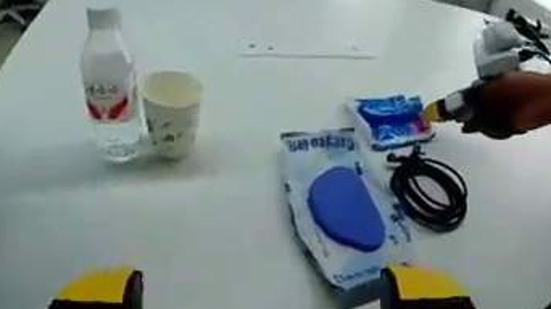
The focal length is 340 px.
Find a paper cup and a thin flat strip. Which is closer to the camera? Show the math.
Paper cup: at (171, 113), depth ≈ 32.5 cm
Thin flat strip: at (289, 47), depth ≈ 64.9 cm
Depths: 32.5 < 64.9
Closer to the camera: paper cup
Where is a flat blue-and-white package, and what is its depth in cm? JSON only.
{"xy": [340, 210], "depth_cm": 33.9}
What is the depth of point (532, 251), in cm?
32.1
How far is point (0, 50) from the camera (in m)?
1.918
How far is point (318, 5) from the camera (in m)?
0.899
